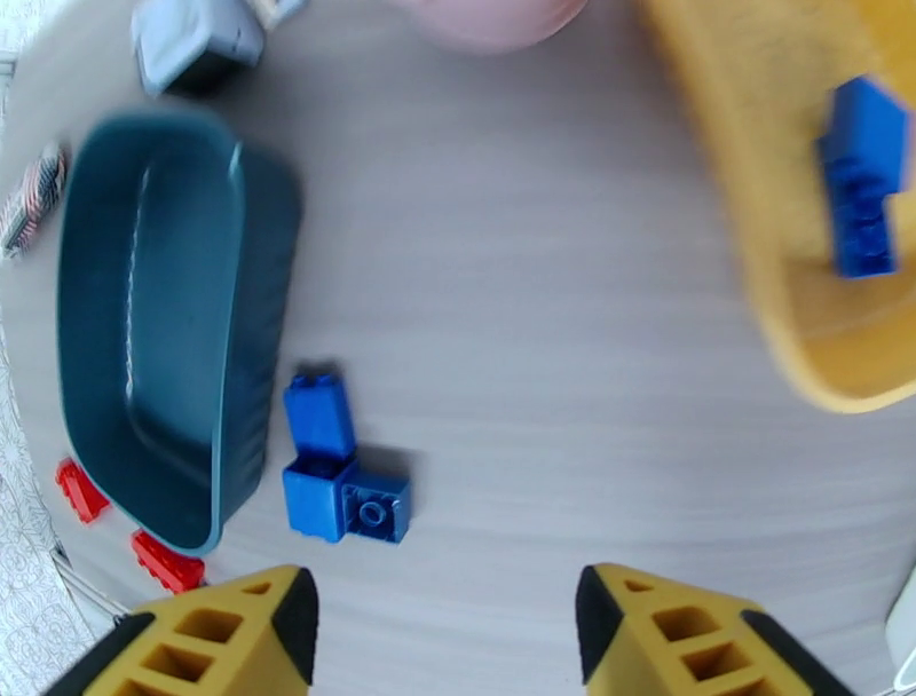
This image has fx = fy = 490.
width (the blue lego at pixel column 377, row 501): 4 centimetres
the yellow tray camera range: 15 centimetres
3D dist the blue lego at pixel column 377, row 501 to the yellow tray at pixel column 758, row 66: 29 centimetres
